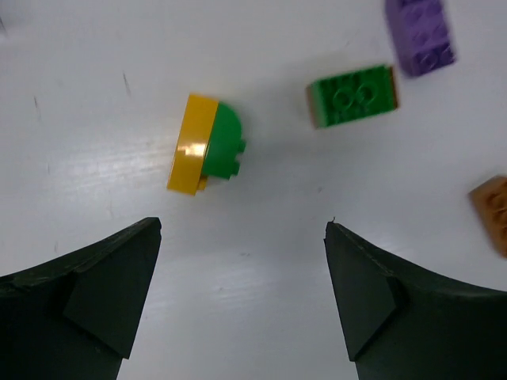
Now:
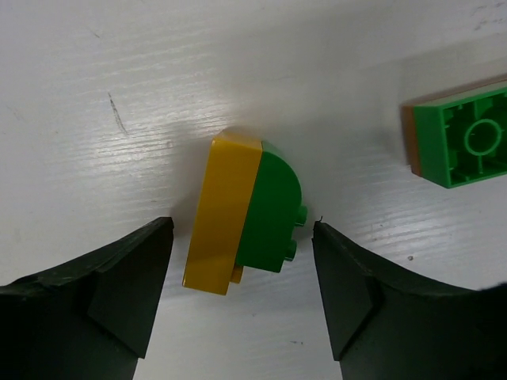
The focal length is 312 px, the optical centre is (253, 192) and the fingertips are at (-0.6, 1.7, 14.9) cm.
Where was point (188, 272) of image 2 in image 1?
[170, 179]
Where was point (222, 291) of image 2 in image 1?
[192, 193]
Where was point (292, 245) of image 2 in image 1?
[236, 163]
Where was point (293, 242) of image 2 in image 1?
[237, 162]
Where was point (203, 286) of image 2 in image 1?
[179, 188]
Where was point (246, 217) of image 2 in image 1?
[208, 143]
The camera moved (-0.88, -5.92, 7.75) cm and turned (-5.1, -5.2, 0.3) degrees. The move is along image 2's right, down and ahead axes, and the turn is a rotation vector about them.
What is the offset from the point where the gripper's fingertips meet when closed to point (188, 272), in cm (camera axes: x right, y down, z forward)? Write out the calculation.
Same point in image 1: (170, 179)
Lens distortion: small
Corrected for the turn = (170, 179) rotated by (5.1, 5.2, -0.3) degrees = (199, 152)
Shift in y = 152 - 272 = -120 px
Pixels from centre = 152 - 192 = -40 px
Depth = (focal length * move down - pixels from centre * move ahead) / shift = (312 * (-5.92) - (-40) * 7.75) / (-120) = (-1847.04 - (-310)) / (-120) = -1537.04 / (-120) = 12.8 cm
Right of the camera = (x - centre x) * depth / focal length = (188 - 253) * 12.8 / 312 = -2.7 cm
Down from the camera = (y - centre y) * depth / focal length = (272 - 192) * 12.8 / 312 = 3.3 cm
Offset = (right, down, depth) - fingertips = (-2.7, 3.3, 12.8) - (-0.6, 1.7, 14.9) = (-2.1, 1.6, -2.1) cm
If I closed now, would that point be between the fingertips? maybe
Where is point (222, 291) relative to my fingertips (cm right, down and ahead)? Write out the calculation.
Same point in image 1: (192, 193)
Lens distortion: small
Corrected for the turn = (192, 193) rotated by (5.1, 5.2, -0.3) degrees = (221, 166)
Shift in y = 166 - 291 = -125 px
Pixels from centre = 166 - 192 = -26 px
Depth = (focal length * move down - pixels from centre * move ahead) / shift = (312 * (-5.92) - (-26) * 7.75) / (-125) = (-1847.04 - (-201.5)) / (-125) = -1645.54 / (-125) = 13.2 cm
Right of the camera = (x - centre x) * depth / focal length = (222 - 253) * 13.2 / 312 = -1.3 cm
Down from the camera = (y - centre y) * depth / focal length = (291 - 192) * 13.2 / 312 = 4.2 cm
Offset = (right, down, depth) - fingertips = (-1.3, 4.2, 13.2) - (-0.6, 1.7, 14.9) = (-0.7, 2.5, -1.7) cm
If I closed now, would that point be between the fingertips? maybe
